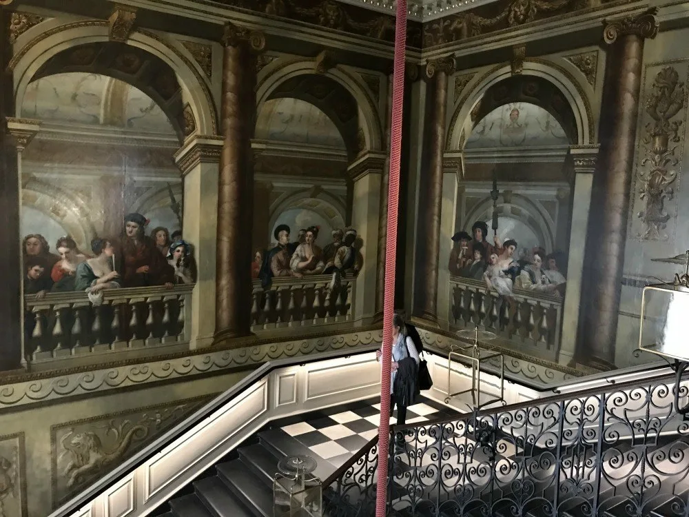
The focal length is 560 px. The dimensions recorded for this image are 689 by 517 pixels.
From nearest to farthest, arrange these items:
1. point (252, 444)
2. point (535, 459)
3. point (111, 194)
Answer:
1. point (535, 459)
2. point (111, 194)
3. point (252, 444)

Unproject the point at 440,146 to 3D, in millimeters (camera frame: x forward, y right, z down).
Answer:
(9266, 1585, -1847)

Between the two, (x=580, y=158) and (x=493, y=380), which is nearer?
(x=580, y=158)

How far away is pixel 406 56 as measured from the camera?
9203 mm

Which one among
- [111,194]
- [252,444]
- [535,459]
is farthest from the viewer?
[252,444]

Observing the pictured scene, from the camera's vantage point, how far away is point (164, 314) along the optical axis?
7.58 m

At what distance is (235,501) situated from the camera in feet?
24.0

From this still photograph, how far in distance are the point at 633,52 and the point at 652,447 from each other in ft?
14.5

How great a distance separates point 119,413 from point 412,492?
388cm

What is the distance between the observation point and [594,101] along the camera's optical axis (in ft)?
23.1

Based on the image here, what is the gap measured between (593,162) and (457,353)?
3520 mm

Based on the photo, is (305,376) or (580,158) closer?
(580,158)

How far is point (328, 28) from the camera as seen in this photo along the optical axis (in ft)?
28.0

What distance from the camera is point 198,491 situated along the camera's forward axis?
7.61 meters

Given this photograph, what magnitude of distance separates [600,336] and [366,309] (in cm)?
379

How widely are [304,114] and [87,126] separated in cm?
310

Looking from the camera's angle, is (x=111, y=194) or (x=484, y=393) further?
(x=484, y=393)

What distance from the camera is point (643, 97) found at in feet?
21.5

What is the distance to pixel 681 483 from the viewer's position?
536 cm

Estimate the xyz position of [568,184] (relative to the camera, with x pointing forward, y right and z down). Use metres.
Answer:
(7.37, 2.94, -0.97)

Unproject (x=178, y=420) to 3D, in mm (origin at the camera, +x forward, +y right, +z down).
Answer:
(7785, -2297, 2239)

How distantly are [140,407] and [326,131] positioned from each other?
483 cm

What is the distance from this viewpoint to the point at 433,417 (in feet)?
28.8
